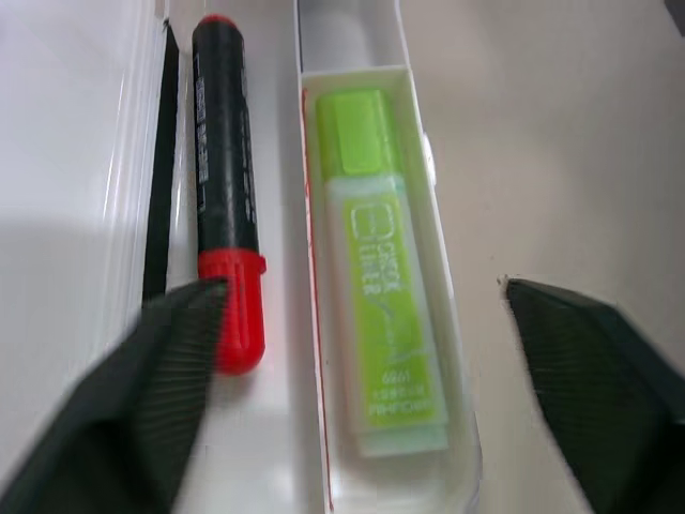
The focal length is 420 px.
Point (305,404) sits 0.119 m from the camera.
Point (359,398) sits 0.108 m from the camera.
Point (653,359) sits 0.064 m from the camera.
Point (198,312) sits 0.081 m from the camera.
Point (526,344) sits 0.096 m from the camera.
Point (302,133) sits 0.139 m from the camera.
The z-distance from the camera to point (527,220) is 0.138 m.
